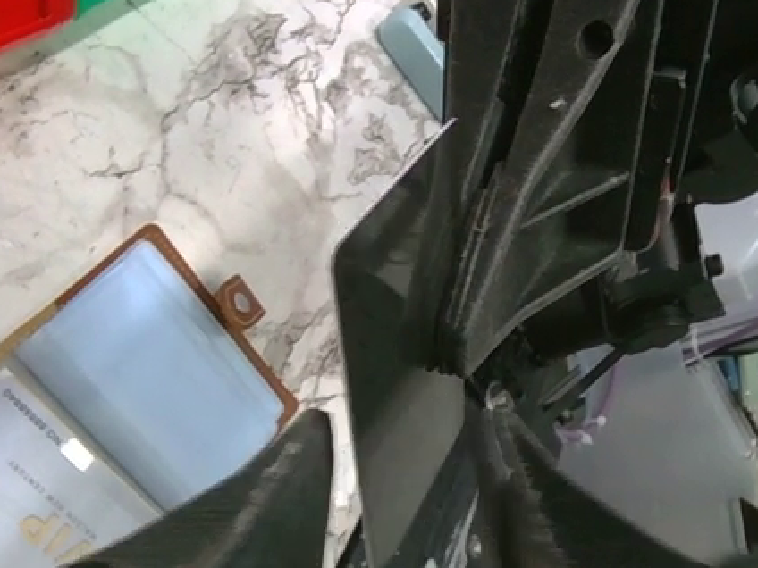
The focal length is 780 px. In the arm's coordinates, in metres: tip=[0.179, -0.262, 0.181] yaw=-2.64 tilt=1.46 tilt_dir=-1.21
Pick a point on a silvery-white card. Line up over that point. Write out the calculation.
Silvery-white card: pixel (4, 499)
Where the gripper would land: (388, 433)
Gap right in the picture ≈ -0.005 m
Gap up in the picture ≈ 0.015 m, after correcting for the viewing angle (in raw pixels, the point is below the landing spot)
Picture right, in the arm's axes = (cos(yaw), sin(yaw)) = (cos(-2.64), sin(-2.64)) = (-0.877, -0.481)
Picture up, in the arm's axes = (-sin(yaw), cos(yaw)) = (0.481, -0.877)
Move = gap right · picture right + gap up · picture up = -0.005 · (-0.877, -0.481) + 0.015 · (0.481, -0.877) = (0.012, -0.011) m
Target = tip + move = (0.179, -0.262) + (0.012, -0.011) = (0.191, -0.273) m
Distance to move = √(0.012² + (-0.011)²) = 0.016 m
Lined up before the move (within 0.02 m)? 0.016 < 0.02, so yes
